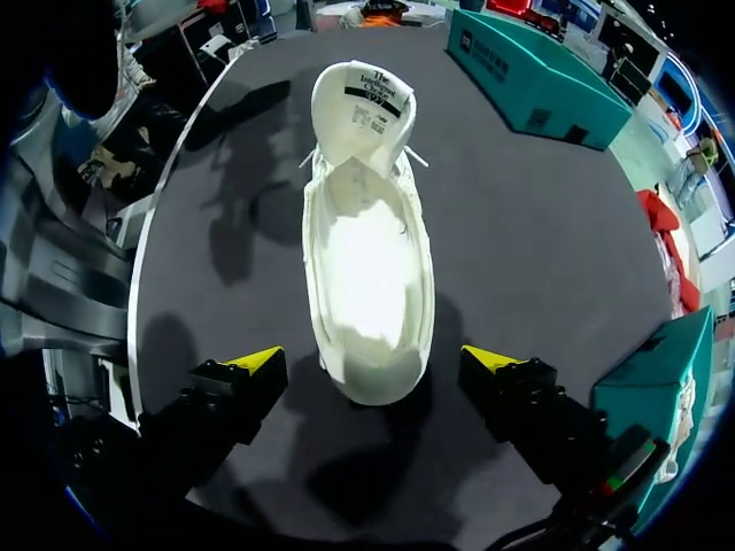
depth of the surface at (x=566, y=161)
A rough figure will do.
29 centimeters
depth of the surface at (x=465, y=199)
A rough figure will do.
26 centimeters
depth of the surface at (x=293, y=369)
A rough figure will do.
21 centimeters
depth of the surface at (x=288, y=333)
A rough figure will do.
22 centimeters
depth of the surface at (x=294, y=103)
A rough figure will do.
34 centimeters
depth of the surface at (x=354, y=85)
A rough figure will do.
10 centimeters
